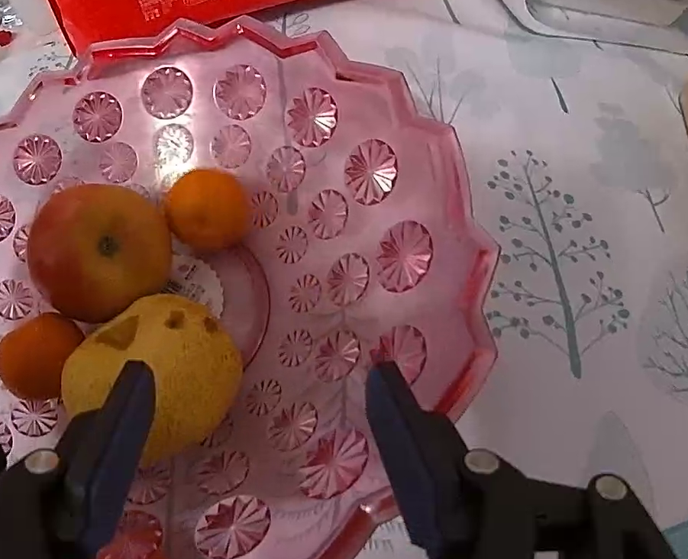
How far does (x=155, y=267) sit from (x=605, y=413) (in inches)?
8.97

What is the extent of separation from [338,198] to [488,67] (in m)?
0.164

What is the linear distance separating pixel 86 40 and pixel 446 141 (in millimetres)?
263

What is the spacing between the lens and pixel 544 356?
8.39 inches

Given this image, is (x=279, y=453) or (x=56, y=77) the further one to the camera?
(x=56, y=77)

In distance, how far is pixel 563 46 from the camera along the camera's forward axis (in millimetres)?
295

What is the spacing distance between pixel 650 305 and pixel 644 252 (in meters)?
0.032

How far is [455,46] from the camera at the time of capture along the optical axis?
0.965 ft

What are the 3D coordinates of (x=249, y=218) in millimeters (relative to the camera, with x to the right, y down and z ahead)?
(-45, -29, 217)

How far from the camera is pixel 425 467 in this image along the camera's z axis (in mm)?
81

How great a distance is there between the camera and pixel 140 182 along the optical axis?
238 millimetres

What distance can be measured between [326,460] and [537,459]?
106 mm

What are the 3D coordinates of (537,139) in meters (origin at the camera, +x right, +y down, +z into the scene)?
(0.122, -0.082, 0.262)

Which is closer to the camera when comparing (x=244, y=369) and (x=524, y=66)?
(x=244, y=369)

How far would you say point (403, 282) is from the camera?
0.599 ft

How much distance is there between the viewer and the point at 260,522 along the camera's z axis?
144 mm

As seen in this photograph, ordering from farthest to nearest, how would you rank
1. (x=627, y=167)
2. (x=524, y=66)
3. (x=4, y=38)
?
(x=4, y=38) > (x=524, y=66) > (x=627, y=167)

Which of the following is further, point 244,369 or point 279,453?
point 244,369

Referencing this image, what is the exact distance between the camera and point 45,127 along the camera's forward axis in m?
0.212

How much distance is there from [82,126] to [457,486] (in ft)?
0.829

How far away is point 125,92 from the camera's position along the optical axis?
0.223m

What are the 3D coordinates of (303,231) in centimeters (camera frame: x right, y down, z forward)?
(-1.9, -2.3, 22.4)

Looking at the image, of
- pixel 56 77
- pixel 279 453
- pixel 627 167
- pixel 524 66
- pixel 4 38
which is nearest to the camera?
pixel 279 453
